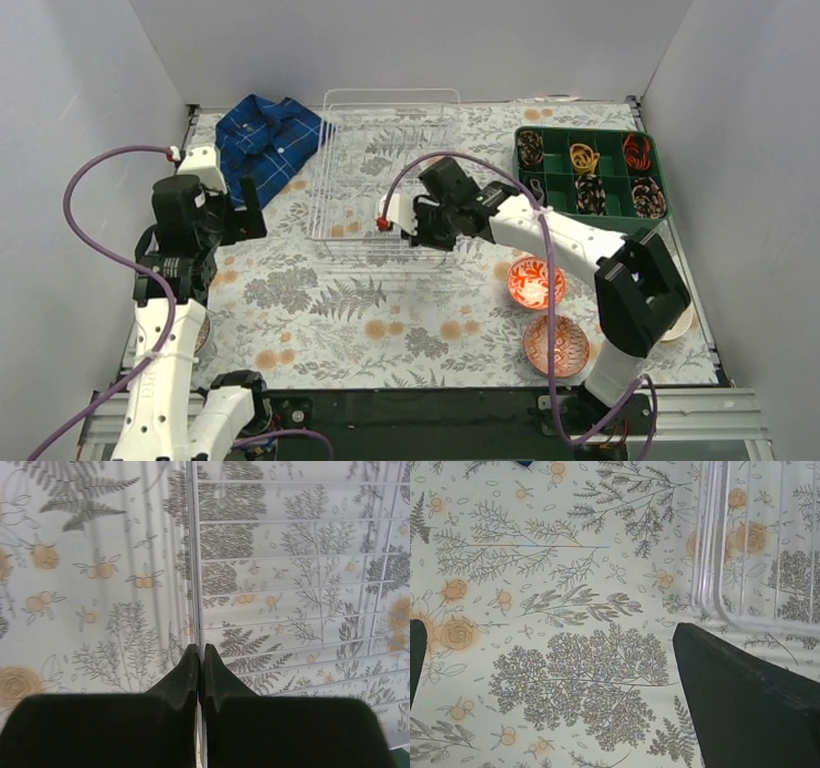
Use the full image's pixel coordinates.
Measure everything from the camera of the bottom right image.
How far must the end effector move forward until its tips are level with the rack at (x=806, y=478)? Round it. Say it as you would aloud.
Answer:
twenty-five centimetres
What lateral correction lines the TCP up with the rack at (x=806, y=478)? Round it. Say it as you would aloud.
Answer:
twenty-four centimetres to the right
